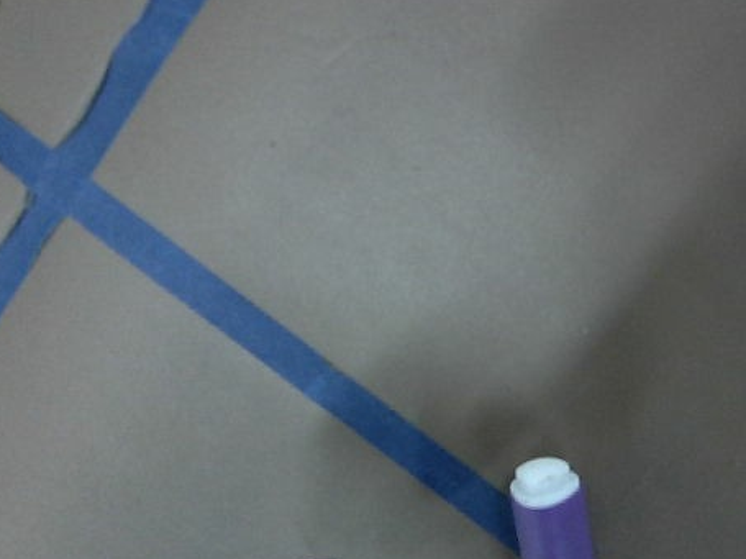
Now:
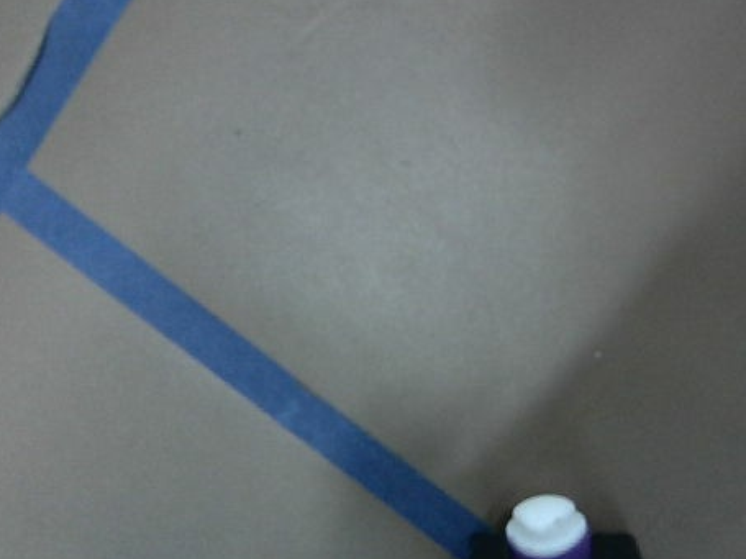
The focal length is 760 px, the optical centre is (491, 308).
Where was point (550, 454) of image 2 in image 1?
[543, 420]
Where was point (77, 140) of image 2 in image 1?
[135, 153]
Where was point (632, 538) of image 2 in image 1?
[617, 494]
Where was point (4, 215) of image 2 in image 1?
[70, 218]
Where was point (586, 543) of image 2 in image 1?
[581, 496]
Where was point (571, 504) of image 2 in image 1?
[565, 464]
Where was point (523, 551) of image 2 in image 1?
[526, 504]
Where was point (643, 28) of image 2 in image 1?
[615, 52]
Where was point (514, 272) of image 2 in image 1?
[509, 261]
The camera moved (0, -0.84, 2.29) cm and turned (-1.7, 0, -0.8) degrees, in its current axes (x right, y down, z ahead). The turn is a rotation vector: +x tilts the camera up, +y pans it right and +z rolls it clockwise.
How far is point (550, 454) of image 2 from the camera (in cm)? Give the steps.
In image 1: (543, 420)
Lens distortion: small
Without the rotation = (543, 420) rotated by (1.7, 0, 0.8) degrees = (541, 398)
Parallax in y = 398 - 454 = -56 px
Pixels from centre = 398 - 308 = 90 px
Depth = (focal length × move down - pixels from centre × move ahead) / parallax = (760 × (-0.84) - 90 × 2.29) / (-56) = (-638.4 - 206.1) / (-56) = -844.5 / (-56) = 15.1 cm
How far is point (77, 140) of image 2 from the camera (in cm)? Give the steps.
In image 1: (135, 153)
Lens distortion: small
Without the rotation = (135, 153) rotated by (1.7, 0, 0.8) degrees = (135, 124)
Parallax in x = 135 - 77 = 58 px
Pixels from centre = 135 - 491 = -356 px
Depth = (focal length × move right - pixels from centre × move ahead) / parallax = (760 × 0 - (-356) × 2.29) / 58 = (0 - (-815.24)) / 58 = 815.24 / 58 = 14.1 cm
